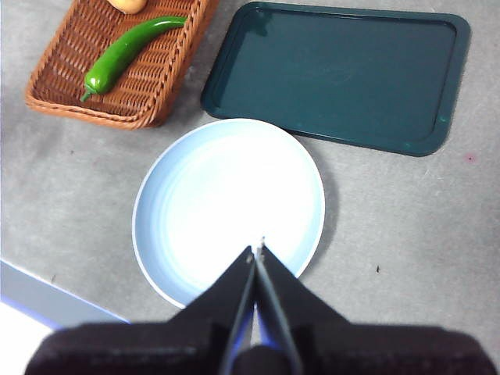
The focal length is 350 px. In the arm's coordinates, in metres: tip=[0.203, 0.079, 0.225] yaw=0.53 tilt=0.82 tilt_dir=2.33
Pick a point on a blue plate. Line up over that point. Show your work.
Blue plate: pixel (226, 203)
Spot straight below the gripper: (312, 315)
Gap right in the image ≈ -0.083 m
Gap up in the image ≈ 0.112 m
Image right, in the arm's axes = (cos(yaw), sin(yaw)) = (cos(0.53), sin(0.53)) = (0.863, 0.506)
Image up, in the arm's axes = (-sin(yaw), cos(yaw)) = (-0.506, 0.863)
Move = gap right × image right + gap up × image up = -0.083 × (0.863, 0.506) + 0.112 × (-0.506, 0.863) = (-0.128, 0.055) m
New position = tip + move = (0.203, 0.079) + (-0.128, 0.055) = (0.075, 0.134) m
Length of the move = √((-0.128)² + 0.055²) = 0.139 m
Lined up before moving (within 0.02 m)? 0.139 ≥ 0.02, so no
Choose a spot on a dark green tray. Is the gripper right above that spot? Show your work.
Dark green tray: pixel (336, 73)
Spot straight below the gripper: (312, 315)
Gap right in the image ≈ 0.042 m
Gap up in the image ≈ 0.246 m
Image right, in the arm's axes = (cos(yaw), sin(yaw)) = (cos(0.53), sin(0.53)) = (0.863, 0.506)
Image up, in the arm's axes = (-sin(yaw), cos(yaw)) = (-0.506, 0.863)
Move = gap right × image right + gap up × image up = 0.042 × (0.863, 0.506) + 0.246 × (-0.506, 0.863) = (-0.088, 0.234) m
New position = tip + move = (0.203, 0.079) + (-0.088, 0.234) = (0.115, 0.313) m
Length of the move = √((-0.088)² + 0.234²) = 0.250 m
Lined up (within 0.02 m)? 0.250 ≥ 0.02, so no
